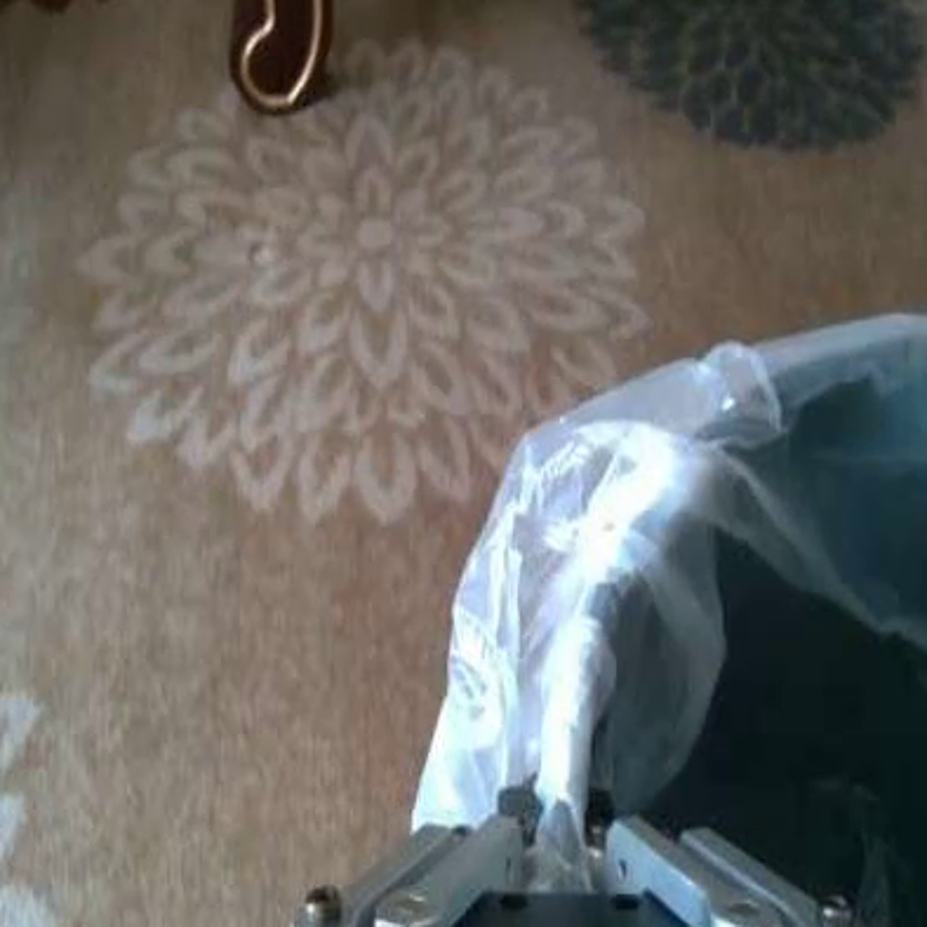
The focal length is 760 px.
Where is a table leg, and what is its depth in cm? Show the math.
Position in the image: (281, 38)
Endpoints: (231, 48), (328, 48)
Apparent size = 328 − 231 = 97 px
Physical size ≈ 8.3 cm
Distance = focal length × physical size / apparent size = 760 × 8.3 / 97 = 65.0 cm
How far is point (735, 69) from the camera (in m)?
0.762
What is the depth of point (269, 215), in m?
0.630
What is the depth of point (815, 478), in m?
0.208
